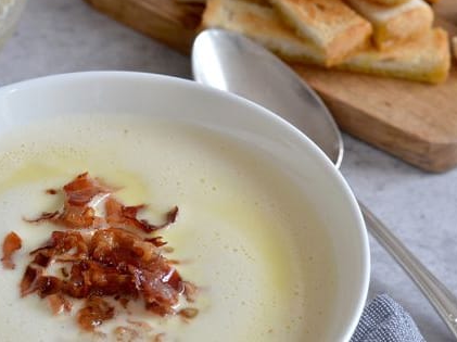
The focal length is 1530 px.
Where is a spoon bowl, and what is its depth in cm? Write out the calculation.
Location: (265, 85)
Edges: (197, 38), (342, 140)
Size in the image = √((342 - 197)² + (140 - 38)²) = 177 px
Real size ≈ 6.0 cm
Distance from the camera = focal length × real size / size in the image = 1530 × 6.0 / 177 = 51.9 cm
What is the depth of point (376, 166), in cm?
50.9
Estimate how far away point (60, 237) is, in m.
0.408
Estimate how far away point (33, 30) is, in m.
0.559
